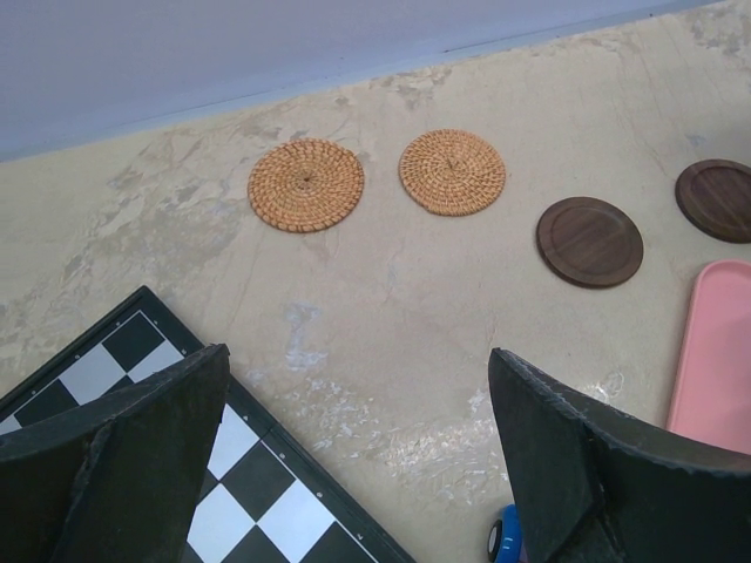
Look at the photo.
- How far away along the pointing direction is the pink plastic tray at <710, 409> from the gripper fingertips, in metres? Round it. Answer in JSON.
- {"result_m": 0.07}
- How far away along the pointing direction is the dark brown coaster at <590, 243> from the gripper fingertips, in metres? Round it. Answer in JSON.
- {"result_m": 0.20}
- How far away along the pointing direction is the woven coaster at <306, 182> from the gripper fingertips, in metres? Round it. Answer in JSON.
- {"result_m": 0.27}
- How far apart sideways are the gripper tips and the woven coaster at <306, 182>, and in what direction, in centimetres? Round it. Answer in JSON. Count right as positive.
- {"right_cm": -6}
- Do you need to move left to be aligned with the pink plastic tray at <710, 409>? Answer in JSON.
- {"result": false}
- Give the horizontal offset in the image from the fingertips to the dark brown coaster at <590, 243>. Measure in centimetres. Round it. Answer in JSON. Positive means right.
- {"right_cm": 19}
